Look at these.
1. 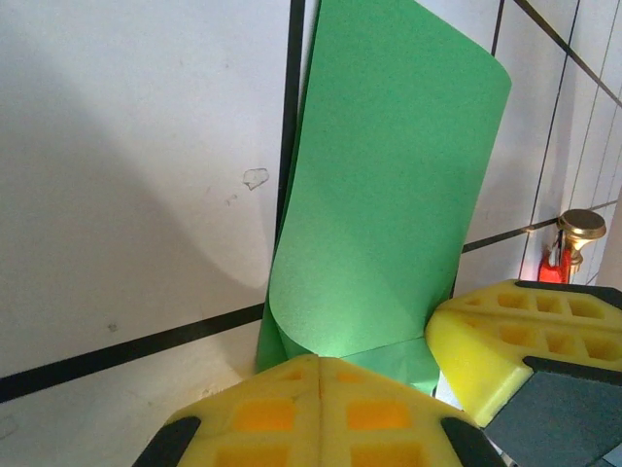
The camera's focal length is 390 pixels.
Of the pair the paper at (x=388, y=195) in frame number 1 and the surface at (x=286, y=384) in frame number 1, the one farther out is the paper at (x=388, y=195) in frame number 1.
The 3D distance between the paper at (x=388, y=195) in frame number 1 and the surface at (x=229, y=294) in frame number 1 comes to 5.6 cm.
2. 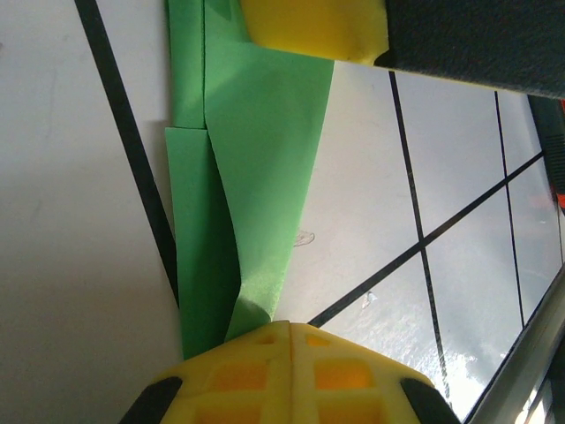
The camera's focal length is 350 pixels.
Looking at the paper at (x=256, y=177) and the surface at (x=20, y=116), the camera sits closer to the surface at (x=20, y=116).
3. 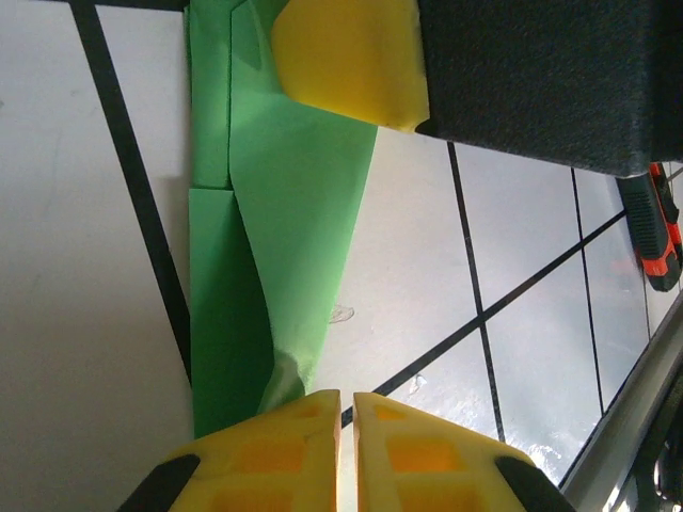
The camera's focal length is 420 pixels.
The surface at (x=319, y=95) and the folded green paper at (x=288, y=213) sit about 2.5 cm from each other.
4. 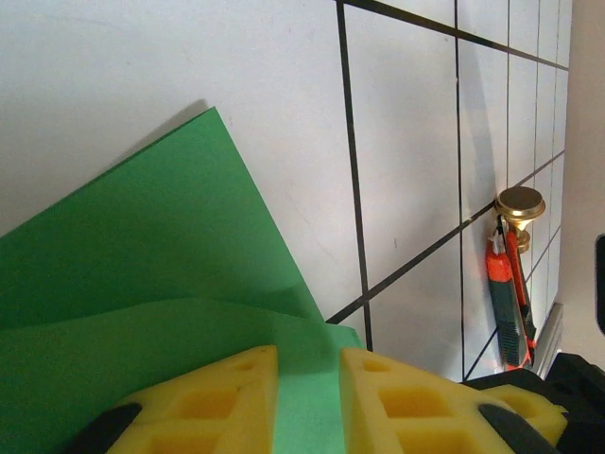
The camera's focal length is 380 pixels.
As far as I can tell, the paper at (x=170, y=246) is 7.6 cm from the camera.
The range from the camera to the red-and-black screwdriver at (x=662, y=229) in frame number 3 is 25.5 cm.
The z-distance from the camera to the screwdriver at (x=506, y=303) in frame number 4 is 25.9 cm.
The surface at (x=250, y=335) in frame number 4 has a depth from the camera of 9.2 cm.
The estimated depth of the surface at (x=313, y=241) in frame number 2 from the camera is 10.6 cm.
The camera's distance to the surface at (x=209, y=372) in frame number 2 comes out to 6.7 cm.
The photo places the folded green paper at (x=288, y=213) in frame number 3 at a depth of 9.2 cm.
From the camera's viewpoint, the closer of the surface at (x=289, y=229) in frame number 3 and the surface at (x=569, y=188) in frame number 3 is the surface at (x=289, y=229) in frame number 3.
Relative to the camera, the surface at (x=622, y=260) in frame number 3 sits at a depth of 25.7 cm.
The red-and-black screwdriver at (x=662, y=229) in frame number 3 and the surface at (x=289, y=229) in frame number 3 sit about 26.4 cm from each other.
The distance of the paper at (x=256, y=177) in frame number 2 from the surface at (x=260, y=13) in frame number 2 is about 3.7 cm.
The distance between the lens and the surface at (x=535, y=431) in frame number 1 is 12.6 cm.
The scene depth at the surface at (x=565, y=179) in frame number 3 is 20.1 cm.
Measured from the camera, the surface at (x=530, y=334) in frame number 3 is 17.7 cm away.
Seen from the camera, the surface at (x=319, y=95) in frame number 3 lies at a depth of 8.3 cm.
